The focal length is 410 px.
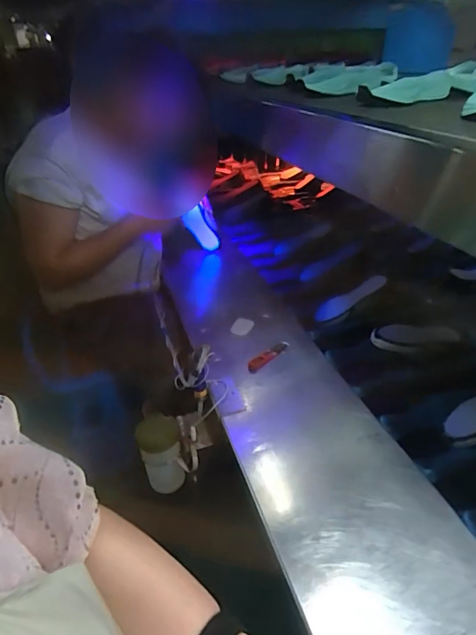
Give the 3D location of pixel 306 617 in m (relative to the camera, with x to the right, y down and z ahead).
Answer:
(0.073, 0.319, 0.435)

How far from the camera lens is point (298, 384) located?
738mm

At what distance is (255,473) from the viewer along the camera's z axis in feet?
1.934

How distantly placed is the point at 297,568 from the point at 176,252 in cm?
89.3

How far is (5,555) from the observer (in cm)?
19.5

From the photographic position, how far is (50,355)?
3.694 ft

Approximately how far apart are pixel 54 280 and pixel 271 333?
66.6cm

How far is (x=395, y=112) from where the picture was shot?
723mm

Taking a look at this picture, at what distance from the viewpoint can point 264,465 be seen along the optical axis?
60.0cm

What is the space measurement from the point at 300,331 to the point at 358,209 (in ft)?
2.350

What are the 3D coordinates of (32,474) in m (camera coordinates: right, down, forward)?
(-0.122, 0.094, 0.244)

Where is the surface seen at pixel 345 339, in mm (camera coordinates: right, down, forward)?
(235, 49, 897)

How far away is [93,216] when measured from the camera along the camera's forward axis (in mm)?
974

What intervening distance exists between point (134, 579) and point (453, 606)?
34.8 centimetres

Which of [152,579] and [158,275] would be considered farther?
[158,275]

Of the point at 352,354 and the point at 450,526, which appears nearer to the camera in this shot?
the point at 450,526

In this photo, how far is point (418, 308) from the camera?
98.7 centimetres

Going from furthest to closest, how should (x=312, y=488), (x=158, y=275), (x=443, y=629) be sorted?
(x=158, y=275)
(x=312, y=488)
(x=443, y=629)

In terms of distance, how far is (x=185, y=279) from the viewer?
1157 millimetres

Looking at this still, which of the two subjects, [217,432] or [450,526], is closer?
[450,526]

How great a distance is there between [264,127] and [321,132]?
0.238m

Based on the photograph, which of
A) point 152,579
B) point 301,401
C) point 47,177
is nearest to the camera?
point 152,579
